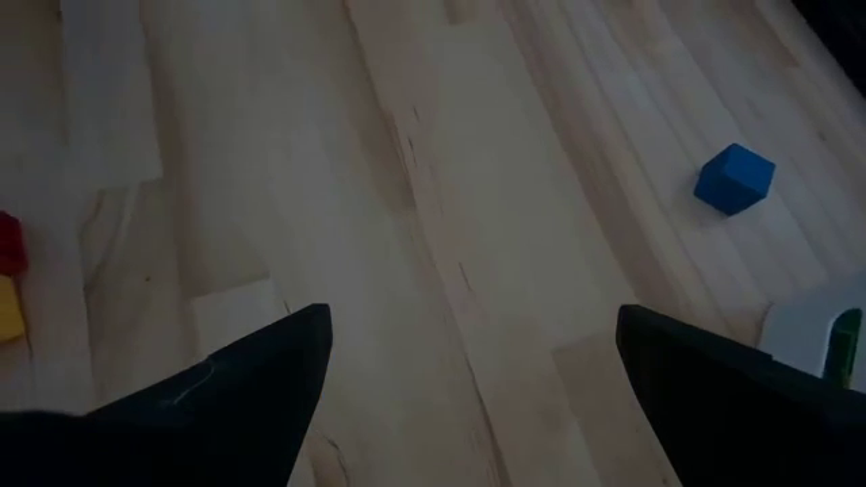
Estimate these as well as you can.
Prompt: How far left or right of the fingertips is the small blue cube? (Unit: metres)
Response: 0.176 m right

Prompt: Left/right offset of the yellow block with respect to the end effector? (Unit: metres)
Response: 0.220 m left

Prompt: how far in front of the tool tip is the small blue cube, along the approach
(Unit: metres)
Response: 0.176 m

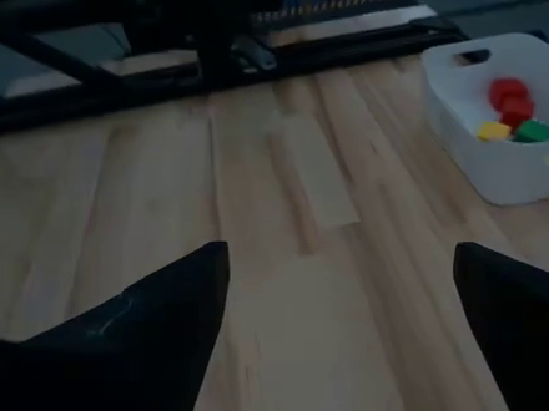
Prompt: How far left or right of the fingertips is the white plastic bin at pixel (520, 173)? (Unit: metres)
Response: 0.176 m right

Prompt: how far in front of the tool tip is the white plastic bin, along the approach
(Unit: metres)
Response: 0.242 m

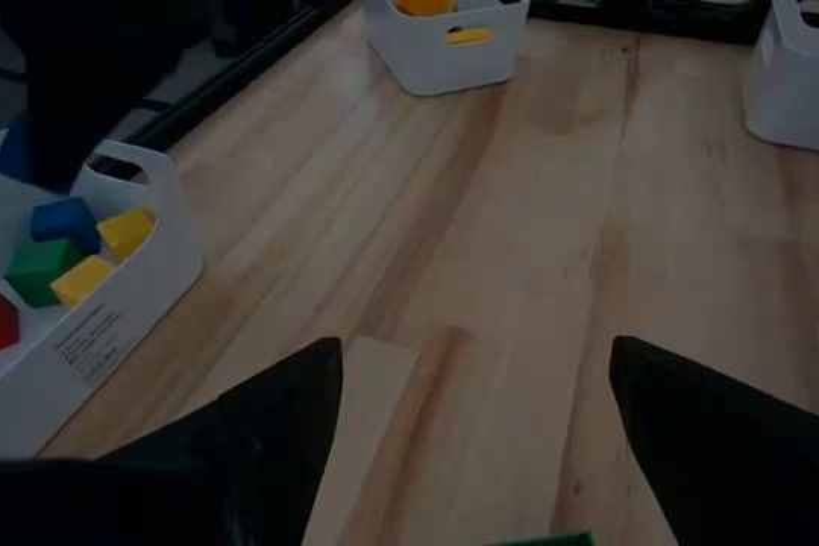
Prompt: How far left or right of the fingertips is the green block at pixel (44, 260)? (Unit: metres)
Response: 0.251 m left

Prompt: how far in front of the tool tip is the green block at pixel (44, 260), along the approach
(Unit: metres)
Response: 0.186 m

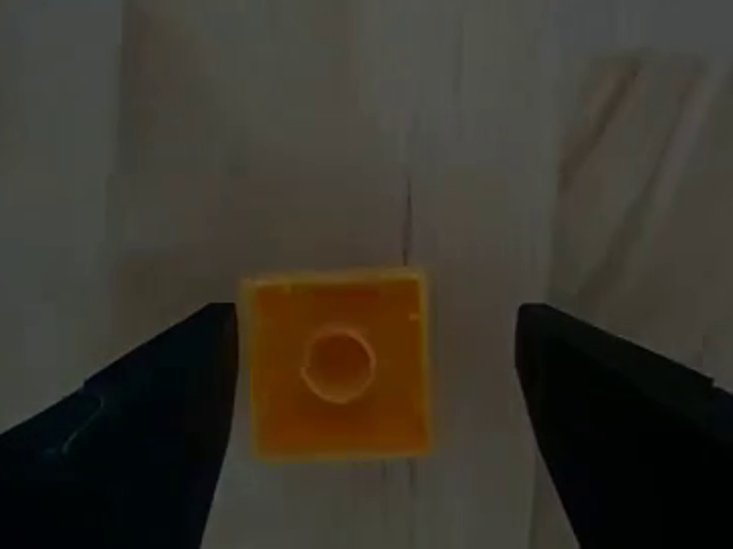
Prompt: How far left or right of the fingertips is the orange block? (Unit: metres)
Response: 0.008 m left

